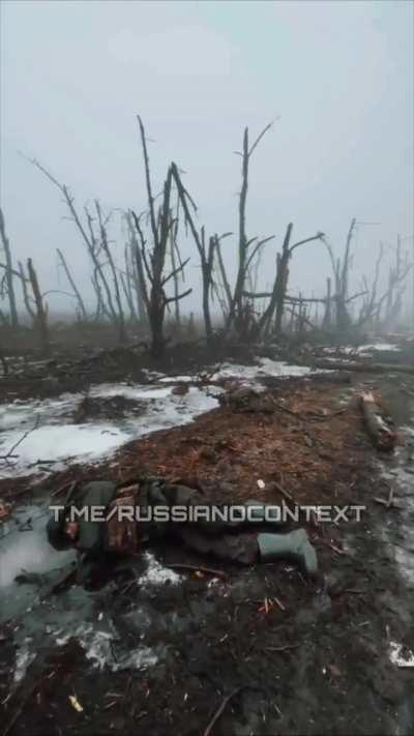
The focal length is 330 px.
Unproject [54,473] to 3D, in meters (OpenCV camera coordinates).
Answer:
(-1.84, 1.27, 4.02)

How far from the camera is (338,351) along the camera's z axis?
1420cm

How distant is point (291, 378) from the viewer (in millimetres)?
9219

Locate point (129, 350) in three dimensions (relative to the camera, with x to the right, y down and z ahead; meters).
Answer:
(-2.56, -0.58, 11.09)

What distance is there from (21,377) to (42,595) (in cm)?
716

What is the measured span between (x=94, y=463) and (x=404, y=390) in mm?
7337

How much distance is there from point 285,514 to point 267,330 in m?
12.5

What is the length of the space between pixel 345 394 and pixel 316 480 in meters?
4.20

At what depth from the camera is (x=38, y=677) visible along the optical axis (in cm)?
189

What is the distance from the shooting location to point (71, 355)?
11805 millimetres

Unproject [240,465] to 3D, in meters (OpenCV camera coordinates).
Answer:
(0.42, 1.22, 4.17)

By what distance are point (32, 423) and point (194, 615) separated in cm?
446

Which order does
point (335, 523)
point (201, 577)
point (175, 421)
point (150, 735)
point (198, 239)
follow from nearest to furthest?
point (150, 735) < point (201, 577) < point (335, 523) < point (175, 421) < point (198, 239)

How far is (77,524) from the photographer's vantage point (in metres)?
2.88

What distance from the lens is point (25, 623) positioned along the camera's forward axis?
2.20m

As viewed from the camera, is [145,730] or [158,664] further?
[158,664]

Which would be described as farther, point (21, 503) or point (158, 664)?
point (21, 503)

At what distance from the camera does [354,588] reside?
8.18ft

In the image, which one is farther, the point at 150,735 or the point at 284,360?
the point at 284,360

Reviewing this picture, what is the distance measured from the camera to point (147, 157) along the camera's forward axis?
954cm

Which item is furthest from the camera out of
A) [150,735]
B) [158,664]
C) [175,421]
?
[175,421]

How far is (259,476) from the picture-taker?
3918 mm

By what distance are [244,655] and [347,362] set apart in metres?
10.4
